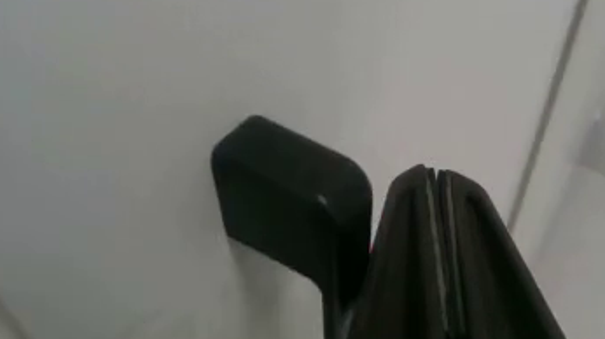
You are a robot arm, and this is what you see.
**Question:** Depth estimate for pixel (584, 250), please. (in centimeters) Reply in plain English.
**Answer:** 97.8 cm, roughly.

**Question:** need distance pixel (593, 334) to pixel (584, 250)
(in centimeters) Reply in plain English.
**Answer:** Somewhere around 18.7 cm.

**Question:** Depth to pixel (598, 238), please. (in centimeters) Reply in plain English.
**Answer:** 99.9 cm or so.

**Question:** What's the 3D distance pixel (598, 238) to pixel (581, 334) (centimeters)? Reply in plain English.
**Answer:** The distance is about 23.3 cm.

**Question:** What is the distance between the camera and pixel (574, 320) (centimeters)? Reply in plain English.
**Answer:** 86.8 cm or so.

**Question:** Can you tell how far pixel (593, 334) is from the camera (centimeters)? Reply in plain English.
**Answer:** It's 84.2 cm away.

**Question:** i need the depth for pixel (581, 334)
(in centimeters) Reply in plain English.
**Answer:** Estimated at 84.7 cm.

